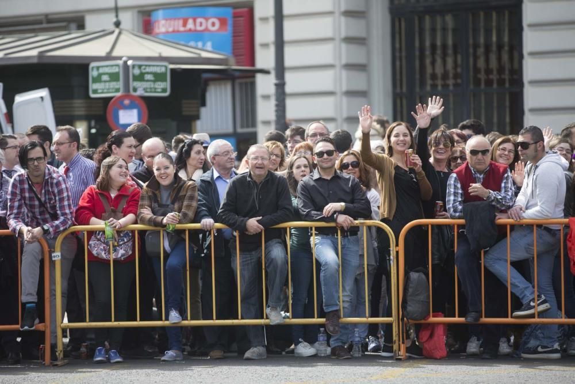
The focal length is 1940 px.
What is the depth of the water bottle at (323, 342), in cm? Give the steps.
Edges: (320, 327), (324, 356)
Physical size ≈ 25.5 cm
Size in pixels = √((324 - 320)² + (356 - 327)²) = 29 px
Distance = focal length · physical size / size in pixels = 1940 · 25.5 / 29 = 1705.9 cm
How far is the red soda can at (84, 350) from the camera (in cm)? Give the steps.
Edges: (84, 342), (84, 359)
Physical size ≈ 14.9 cm
Size in pixels = 359 - 342 = 17 px
Distance = focal length · physical size / size in pixels = 1940 · 14.9 / 17 = 1700.4 cm
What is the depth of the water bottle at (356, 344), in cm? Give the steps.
Edges: (356, 328), (356, 357)
Physical size ≈ 25.5 cm
Size in pixels = 357 - 328 = 29 px
Distance = focal length · physical size / size in pixels = 1940 · 25.5 / 29 = 1705.9 cm
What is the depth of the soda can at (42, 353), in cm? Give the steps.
Edges: (41, 344), (41, 362)
Physical size ≈ 15.9 cm
Size in pixels = 362 - 344 = 18 px
Distance = focal length · physical size / size in pixels = 1940 · 15.9 / 18 = 1713.7 cm
